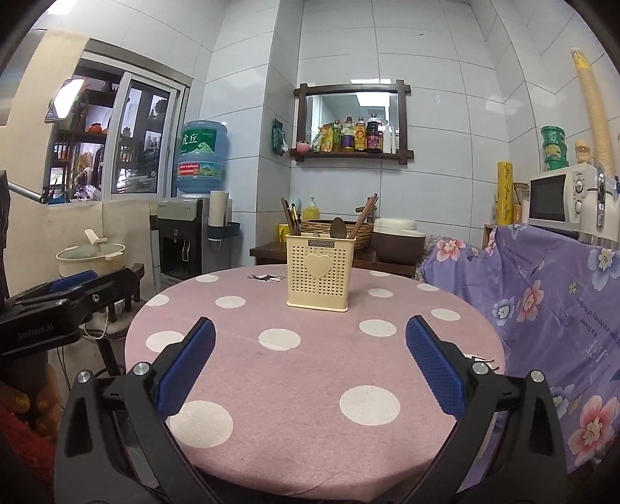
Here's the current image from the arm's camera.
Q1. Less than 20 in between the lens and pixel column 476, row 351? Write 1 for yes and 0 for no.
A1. 1

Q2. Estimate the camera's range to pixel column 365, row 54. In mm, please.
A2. Somewhere near 1223 mm.

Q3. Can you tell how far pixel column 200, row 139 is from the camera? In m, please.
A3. That's 1.005 m.

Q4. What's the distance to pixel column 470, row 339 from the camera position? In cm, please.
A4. The camera is 34.7 cm from pixel column 470, row 339.

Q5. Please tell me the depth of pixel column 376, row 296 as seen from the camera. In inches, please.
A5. 23.3 in from the camera.

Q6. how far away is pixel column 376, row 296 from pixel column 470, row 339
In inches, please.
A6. It's about 11.0 in.

